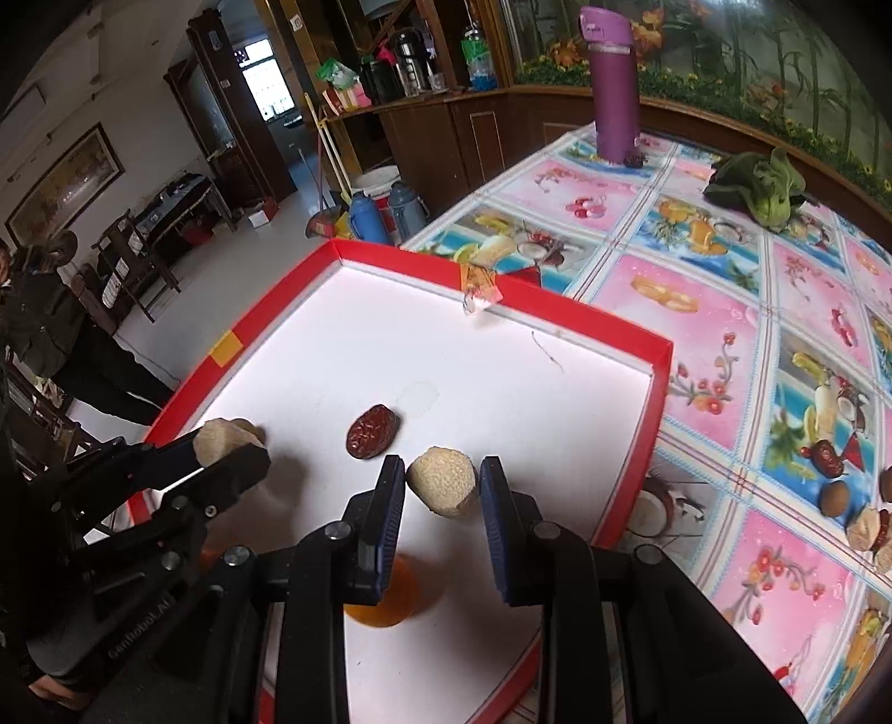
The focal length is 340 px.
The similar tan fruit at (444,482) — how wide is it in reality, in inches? Just about 1.0 in.
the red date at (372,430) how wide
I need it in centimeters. About 2.2 cm across.
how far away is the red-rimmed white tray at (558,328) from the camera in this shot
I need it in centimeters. Roughly 18.5 cm.
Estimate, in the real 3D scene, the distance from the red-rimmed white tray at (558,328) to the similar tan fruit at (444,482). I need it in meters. I get 0.116 m.
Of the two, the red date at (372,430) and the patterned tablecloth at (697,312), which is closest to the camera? The red date, by the look of it.
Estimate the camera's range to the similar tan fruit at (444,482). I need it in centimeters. It's 11.2 cm away.
